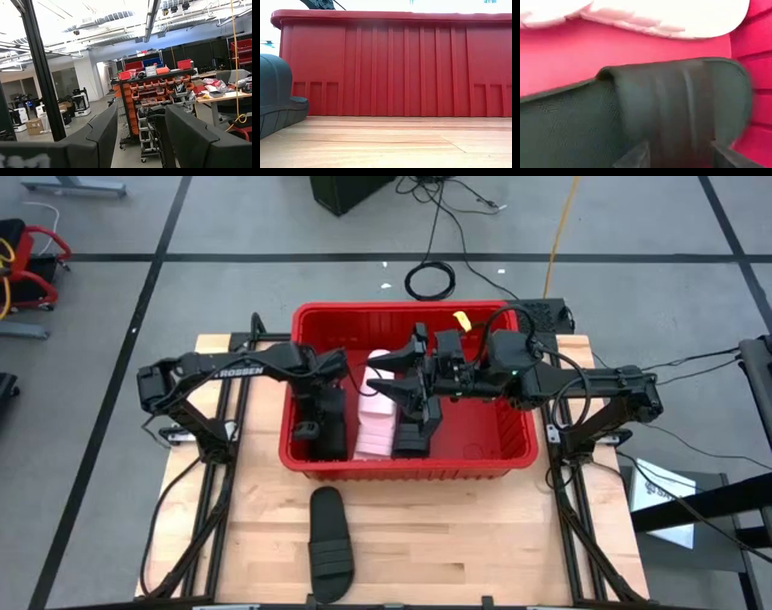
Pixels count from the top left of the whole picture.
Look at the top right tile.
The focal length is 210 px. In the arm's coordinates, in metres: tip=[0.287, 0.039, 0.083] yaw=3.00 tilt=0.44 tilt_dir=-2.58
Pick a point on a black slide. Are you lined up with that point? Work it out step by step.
Black slide: pixel (584, 124)
Going straight down, the gripper lands at: (664, 139)
Offset right in the picture ≈ -0.048 m
Offset up in the picture ≈ 0.010 m
Picture right, in the arm's axes = (cos(yaw), sin(yaw)) = (cos(3.00), sin(3.00)) = (-0.990, 0.141)
Picture up, in the arm's axes = (-sin(yaw), cos(yaw)) = (-0.141, -0.990)
Move = offset right · picture right + offset up · picture up = -0.048 · (-0.990, 0.141) + 0.010 · (-0.141, -0.990) = (0.046, -0.017) m
New position = tip + move = (0.287, 0.039) + (0.046, -0.017) = (0.333, 0.022) m
Distance to move = √(0.046² + (-0.017)²) = 0.049 m
Lined up (within 0.02 m)? 0.049 ≥ 0.02, so no
